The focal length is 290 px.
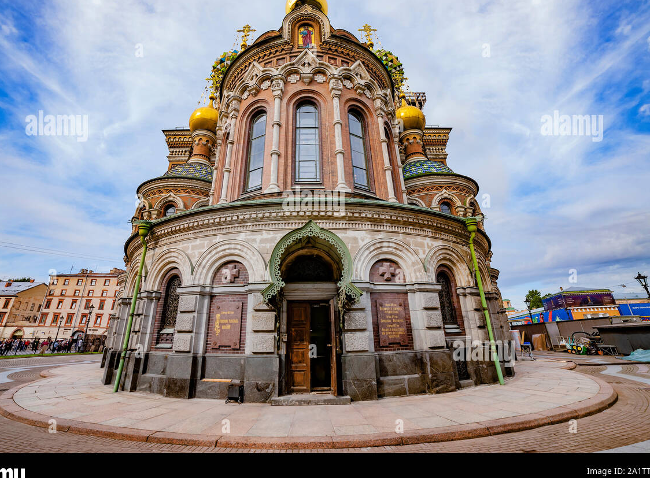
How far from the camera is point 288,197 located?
32.9 ft

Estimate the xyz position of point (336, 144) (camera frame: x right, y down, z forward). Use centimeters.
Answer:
(50, -438, 1330)

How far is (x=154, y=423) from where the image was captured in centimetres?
627

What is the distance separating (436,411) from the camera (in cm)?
720

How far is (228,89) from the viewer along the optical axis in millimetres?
16812

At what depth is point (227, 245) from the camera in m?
10.1

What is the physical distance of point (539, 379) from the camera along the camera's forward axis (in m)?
11.4

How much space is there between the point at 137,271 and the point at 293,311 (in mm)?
7593

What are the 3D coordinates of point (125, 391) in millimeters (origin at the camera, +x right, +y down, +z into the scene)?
(-7018, 5323, 10136)

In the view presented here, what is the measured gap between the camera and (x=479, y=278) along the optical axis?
1140 cm

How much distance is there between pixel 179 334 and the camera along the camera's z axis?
9.48 m

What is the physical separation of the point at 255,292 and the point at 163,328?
4395mm

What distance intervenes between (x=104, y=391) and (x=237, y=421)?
714cm

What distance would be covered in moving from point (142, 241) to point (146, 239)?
309mm

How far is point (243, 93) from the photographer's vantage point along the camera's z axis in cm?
1527

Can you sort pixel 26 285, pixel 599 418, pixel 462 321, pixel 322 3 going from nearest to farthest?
pixel 599 418, pixel 462 321, pixel 322 3, pixel 26 285

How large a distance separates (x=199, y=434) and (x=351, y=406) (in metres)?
3.97

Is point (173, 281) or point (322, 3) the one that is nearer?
point (173, 281)

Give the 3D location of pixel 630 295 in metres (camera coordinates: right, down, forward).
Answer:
(78.24, 14.31, 78.89)

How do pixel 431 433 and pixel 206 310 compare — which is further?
pixel 206 310

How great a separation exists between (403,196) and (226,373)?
1132 centimetres

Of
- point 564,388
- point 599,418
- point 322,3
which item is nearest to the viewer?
point 599,418

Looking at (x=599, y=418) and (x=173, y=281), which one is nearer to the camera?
(x=599, y=418)
